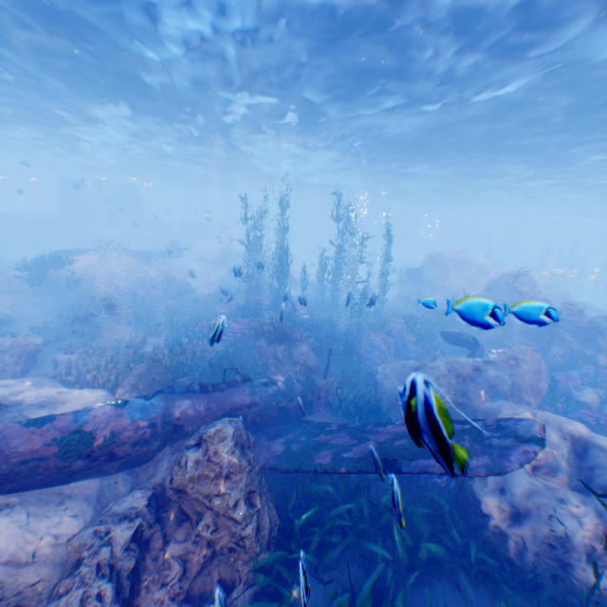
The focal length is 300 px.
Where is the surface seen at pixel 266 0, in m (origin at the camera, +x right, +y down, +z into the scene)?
(-1.20, -9.68, 9.70)

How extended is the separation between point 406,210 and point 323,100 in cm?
4802

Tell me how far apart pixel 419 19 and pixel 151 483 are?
14.8m

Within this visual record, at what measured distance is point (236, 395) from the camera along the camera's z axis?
762 cm

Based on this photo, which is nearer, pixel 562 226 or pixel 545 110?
pixel 545 110

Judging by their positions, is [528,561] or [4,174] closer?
[528,561]

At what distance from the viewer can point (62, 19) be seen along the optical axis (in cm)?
1141

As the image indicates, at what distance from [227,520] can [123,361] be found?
31.1ft

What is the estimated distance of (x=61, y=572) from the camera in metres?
4.38

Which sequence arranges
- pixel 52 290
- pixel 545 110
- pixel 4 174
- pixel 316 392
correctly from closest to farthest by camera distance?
pixel 316 392
pixel 545 110
pixel 52 290
pixel 4 174

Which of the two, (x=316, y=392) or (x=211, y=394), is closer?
(x=211, y=394)

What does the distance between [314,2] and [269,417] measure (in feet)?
41.9

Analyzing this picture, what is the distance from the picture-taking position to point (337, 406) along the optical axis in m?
10.0

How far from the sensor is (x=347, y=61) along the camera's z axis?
1257cm

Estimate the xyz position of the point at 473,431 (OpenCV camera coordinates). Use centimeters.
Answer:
(309, 232, 552)

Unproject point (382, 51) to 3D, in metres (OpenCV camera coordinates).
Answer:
(3.07, -9.77, 11.77)

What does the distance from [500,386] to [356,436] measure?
5687 mm

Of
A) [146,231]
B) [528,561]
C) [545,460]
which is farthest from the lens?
[146,231]

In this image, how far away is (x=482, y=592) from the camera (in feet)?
16.1

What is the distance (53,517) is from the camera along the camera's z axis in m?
4.87

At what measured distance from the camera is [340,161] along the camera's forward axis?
28156mm

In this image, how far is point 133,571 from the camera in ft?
13.6

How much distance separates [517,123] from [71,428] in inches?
925
